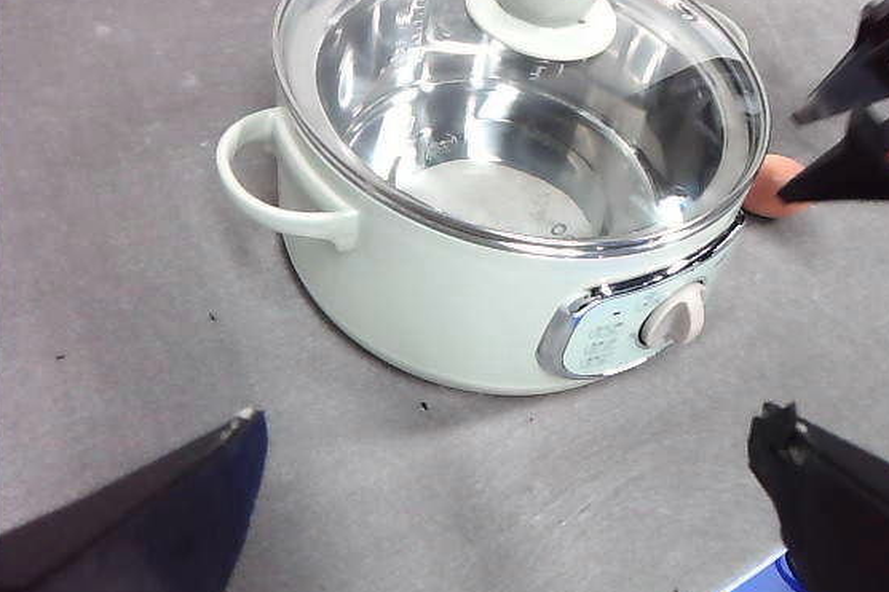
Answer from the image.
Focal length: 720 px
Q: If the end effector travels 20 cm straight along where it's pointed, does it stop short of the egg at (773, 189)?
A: yes
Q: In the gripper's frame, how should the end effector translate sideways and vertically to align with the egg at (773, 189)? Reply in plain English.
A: You'd move 17.5 cm to the right and 3.9 cm down.
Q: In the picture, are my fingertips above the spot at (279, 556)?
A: Yes.
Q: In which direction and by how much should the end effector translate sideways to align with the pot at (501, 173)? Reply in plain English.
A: That's 0.7 cm to the left.
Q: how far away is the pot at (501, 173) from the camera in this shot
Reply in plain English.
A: 47.9 cm.
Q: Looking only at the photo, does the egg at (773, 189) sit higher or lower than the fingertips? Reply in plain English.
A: The egg at (773, 189) is higher in the photo.
